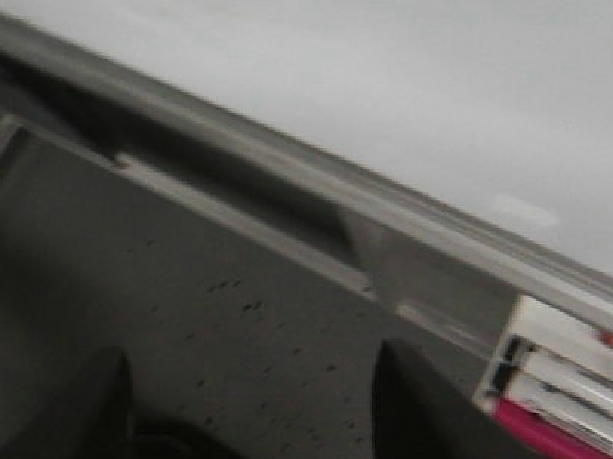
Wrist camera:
From where the picture was taken, the surface at 236,354 is about 111 centimetres away.
The distance from the camera to the surface at 299,456 is 105 centimetres.
In camera coordinates, the surface at 444,131 has a depth of 24 centimetres.
